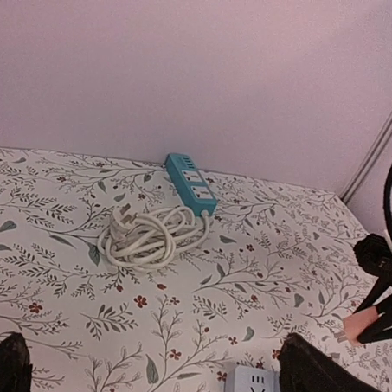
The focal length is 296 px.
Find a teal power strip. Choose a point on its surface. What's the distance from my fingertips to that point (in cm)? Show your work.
Where the fingertips would meet: pixel (154, 356), depth ≈ 9.3 cm
Teal power strip: pixel (190, 183), depth ≈ 54.1 cm
Forward = object depth − fingertip depth = 54.1 − 9.3 = 44.8 cm
Right of the fingertips ≈ 6.9 cm
Down from the fingertips ≈ -8.8 cm
Total distance = √(forward² + right² + down²) = √(44.8² + 6.9² + (-8.8)²) = 46.2 cm
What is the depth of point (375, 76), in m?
0.566
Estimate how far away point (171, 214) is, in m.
0.466
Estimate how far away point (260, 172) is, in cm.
70.4
